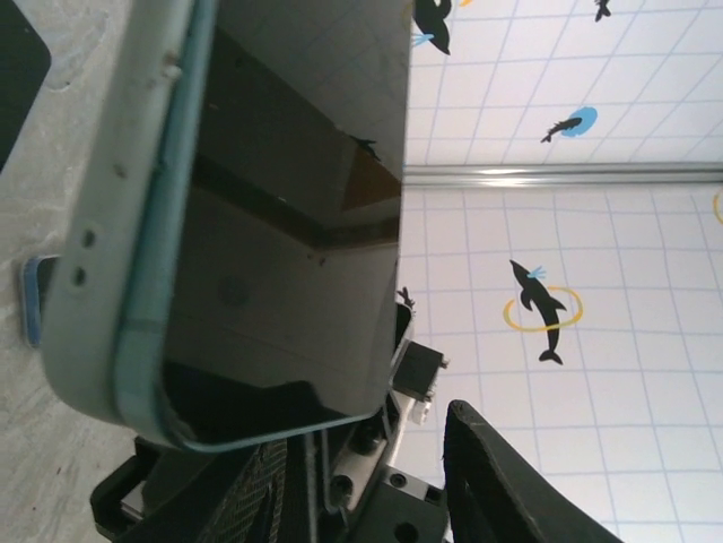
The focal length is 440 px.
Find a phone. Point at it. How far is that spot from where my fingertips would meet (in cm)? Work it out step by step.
Where the fingertips would meet: at (366, 426), depth ≈ 9.6 cm
Phone: at (36, 274), depth ≈ 32.0 cm
Forward = object depth − fingertip depth = 32.0 − 9.6 = 22.4 cm
Right of the fingertips ≈ -23.8 cm
Down from the fingertips ≈ -3.2 cm
Distance = √(forward² + right² + down²) = √(22.4² + (-23.8)² + (-3.2)²) = 32.8 cm
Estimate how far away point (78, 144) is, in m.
0.390
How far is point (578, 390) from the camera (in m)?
0.699
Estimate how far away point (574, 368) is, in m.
0.711
